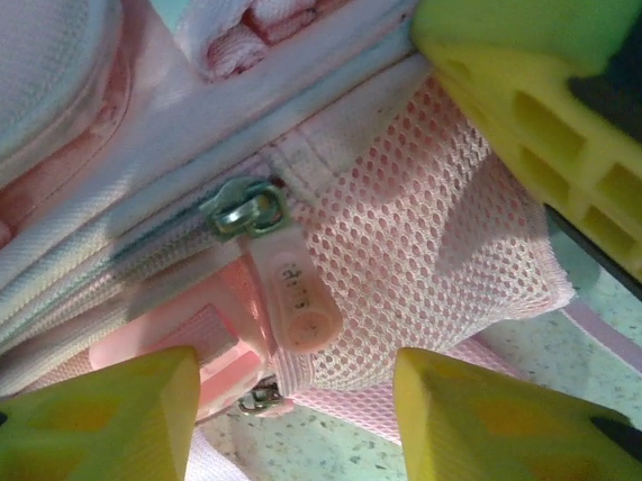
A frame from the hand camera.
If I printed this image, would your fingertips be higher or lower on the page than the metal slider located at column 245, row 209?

Lower.

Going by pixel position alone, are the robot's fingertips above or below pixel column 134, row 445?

Above.

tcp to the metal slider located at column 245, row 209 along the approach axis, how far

0.7 cm.

